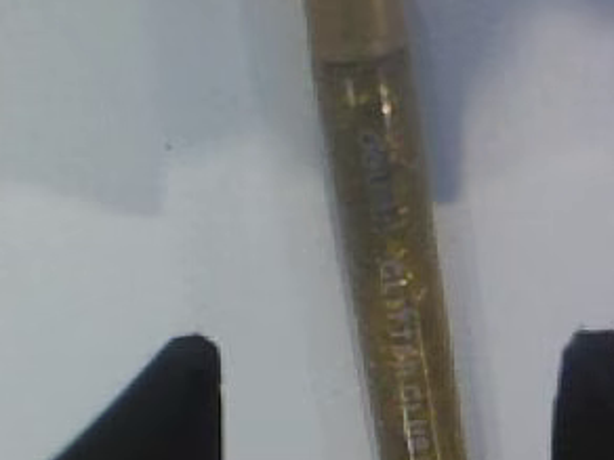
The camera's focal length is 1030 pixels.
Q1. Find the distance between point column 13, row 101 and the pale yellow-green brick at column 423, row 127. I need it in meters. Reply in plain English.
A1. I'd need a view that shows the pale yellow-green brick, and this one doesn't.

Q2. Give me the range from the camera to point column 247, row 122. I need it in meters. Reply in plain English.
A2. That's 0.155m.

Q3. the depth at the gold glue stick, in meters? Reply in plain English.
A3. Its depth is about 0.150m.

